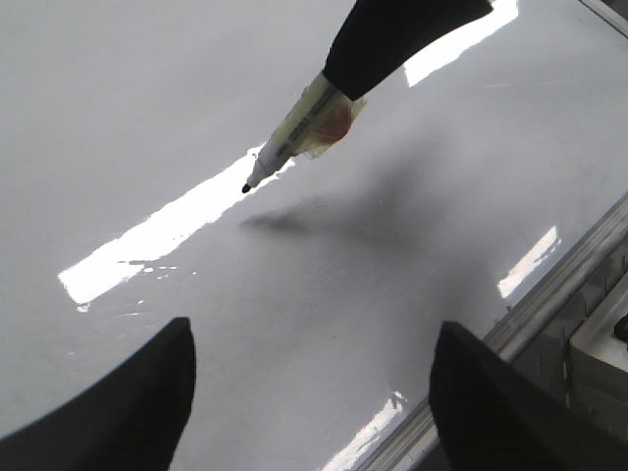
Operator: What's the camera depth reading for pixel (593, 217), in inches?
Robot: about 13.7 inches
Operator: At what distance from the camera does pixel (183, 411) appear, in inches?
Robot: about 4.2 inches
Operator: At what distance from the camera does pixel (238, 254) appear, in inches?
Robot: about 10.9 inches
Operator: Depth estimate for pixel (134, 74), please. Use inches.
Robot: about 12.6 inches
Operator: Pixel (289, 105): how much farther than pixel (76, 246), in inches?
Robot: about 3.0 inches
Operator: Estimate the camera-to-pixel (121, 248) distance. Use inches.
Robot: about 10.4 inches
